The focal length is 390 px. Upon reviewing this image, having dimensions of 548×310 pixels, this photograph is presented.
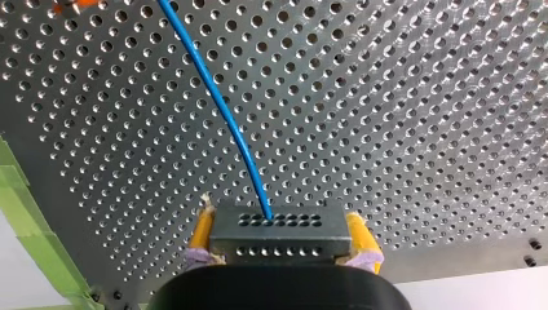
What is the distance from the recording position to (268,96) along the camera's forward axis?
0.336m

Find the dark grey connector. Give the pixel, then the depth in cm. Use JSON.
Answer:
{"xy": [278, 227], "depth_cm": 11.4}

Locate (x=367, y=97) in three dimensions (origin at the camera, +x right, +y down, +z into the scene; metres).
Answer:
(0.081, -0.060, 0.341)

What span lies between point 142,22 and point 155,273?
0.961 feet

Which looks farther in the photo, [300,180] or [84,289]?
[84,289]

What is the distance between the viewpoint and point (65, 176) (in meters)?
0.380

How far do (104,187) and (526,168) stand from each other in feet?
1.371

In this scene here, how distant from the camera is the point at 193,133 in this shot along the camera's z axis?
1.162 ft

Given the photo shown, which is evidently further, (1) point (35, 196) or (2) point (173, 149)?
(1) point (35, 196)

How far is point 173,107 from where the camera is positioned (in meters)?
0.338

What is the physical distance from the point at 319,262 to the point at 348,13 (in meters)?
0.235

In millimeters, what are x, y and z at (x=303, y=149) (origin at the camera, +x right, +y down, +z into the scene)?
(26, -16, 369)

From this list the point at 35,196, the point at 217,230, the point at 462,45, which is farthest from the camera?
the point at 35,196

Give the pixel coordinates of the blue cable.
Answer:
(220, 102)

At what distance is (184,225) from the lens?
42.2cm

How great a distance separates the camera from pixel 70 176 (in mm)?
379

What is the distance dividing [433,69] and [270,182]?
17.9 cm

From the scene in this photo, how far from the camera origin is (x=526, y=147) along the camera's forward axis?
370 millimetres

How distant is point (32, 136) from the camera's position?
1.156 ft
